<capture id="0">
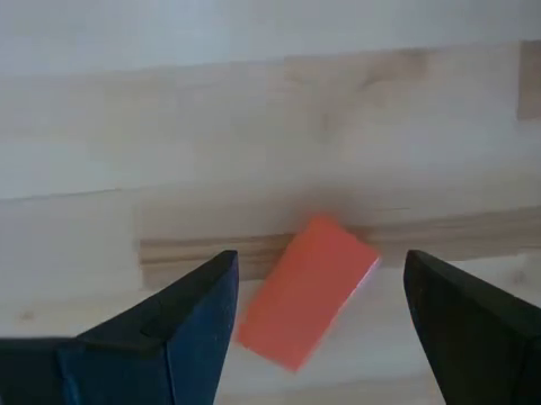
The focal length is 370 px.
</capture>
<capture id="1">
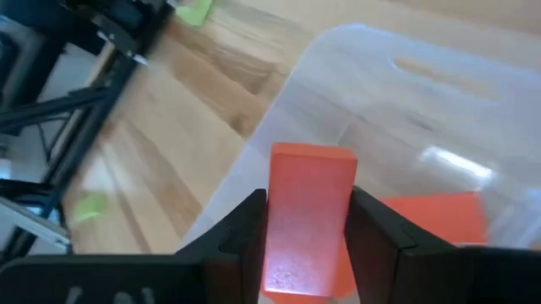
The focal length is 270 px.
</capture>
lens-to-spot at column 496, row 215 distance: 6.3 inches.
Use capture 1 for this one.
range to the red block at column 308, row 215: 3.8 inches.
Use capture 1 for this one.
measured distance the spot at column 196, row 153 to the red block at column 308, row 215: 10.1 inches.
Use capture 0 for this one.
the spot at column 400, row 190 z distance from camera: 5.9 inches.
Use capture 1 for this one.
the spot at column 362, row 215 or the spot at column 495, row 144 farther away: The spot at column 495, row 144.
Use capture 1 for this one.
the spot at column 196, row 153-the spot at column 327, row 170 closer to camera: The spot at column 327, row 170.
